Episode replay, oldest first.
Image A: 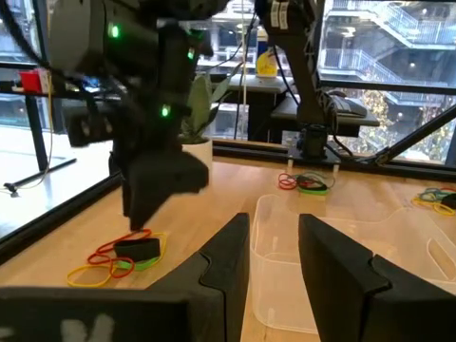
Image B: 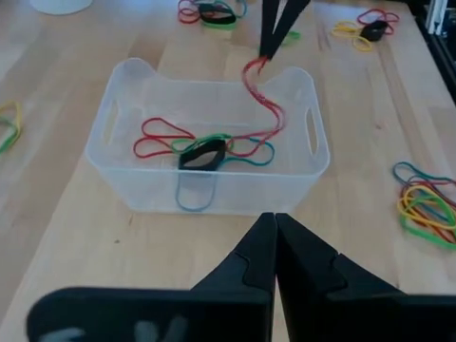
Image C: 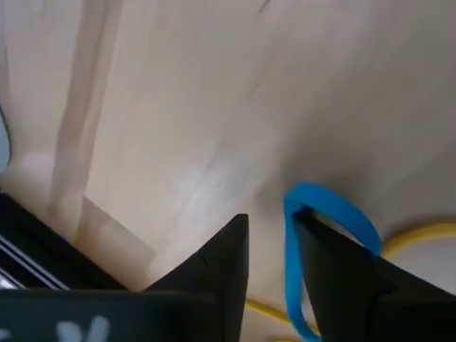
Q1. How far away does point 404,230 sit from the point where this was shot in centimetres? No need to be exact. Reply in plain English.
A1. Along the camera's viewing axis, point 404,230 is 8 cm out.

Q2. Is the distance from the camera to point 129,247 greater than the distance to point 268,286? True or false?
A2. true

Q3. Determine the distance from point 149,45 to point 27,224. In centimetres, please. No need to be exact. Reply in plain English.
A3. The straight-line distance between point 149,45 and point 27,224 is 15 cm.

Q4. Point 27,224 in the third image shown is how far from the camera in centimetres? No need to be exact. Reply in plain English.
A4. Point 27,224 in the third image shown sits 18 cm from the camera.

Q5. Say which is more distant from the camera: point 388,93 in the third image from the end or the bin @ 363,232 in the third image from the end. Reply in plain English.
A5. Ranking point 388,93 in the third image from the end and the bin @ 363,232 in the third image from the end by depth, the farther comes out as point 388,93 in the third image from the end.

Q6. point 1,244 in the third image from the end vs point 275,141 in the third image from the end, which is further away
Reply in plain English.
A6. Between point 1,244 in the third image from the end and point 275,141 in the third image from the end, the more distant from the lens is point 275,141 in the third image from the end.

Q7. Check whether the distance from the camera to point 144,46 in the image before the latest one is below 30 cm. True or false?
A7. false

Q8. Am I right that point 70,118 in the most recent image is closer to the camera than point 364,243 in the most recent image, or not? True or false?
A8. false

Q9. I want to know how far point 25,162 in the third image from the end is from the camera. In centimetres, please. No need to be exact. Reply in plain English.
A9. From where the picture was taken, point 25,162 in the third image from the end is about 305 cm away.

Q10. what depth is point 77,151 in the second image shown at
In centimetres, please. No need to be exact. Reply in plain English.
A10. The z-distance from the camera to point 77,151 in the second image shown is 34 cm.

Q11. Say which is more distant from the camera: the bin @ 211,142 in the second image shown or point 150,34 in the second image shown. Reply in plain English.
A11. Looking at the bin @ 211,142 in the second image shown and point 150,34 in the second image shown, the one further back is point 150,34 in the second image shown.

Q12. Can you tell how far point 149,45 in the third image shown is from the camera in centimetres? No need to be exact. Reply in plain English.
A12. Point 149,45 in the third image shown appears at a camera distance of 8 cm.

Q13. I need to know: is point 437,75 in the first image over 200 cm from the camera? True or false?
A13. true

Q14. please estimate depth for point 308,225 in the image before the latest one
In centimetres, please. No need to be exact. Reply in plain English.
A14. Point 308,225 in the image before the latest one sits 30 cm from the camera.

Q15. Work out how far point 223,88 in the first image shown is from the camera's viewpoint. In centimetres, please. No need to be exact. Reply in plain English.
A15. The range from the camera to point 223,88 in the first image shown is 60 cm.

